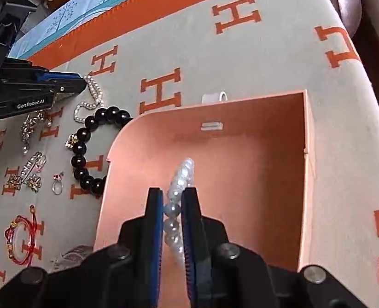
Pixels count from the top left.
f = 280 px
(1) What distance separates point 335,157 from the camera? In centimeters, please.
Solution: Around 16.6 cm
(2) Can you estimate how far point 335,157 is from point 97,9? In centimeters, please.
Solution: Around 42.2 cm
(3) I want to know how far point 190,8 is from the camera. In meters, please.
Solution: Around 0.286 m
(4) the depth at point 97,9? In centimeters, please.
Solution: Around 40.7 cm
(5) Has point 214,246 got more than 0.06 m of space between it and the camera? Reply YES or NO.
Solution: YES
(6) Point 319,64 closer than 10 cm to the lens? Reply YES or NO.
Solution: NO
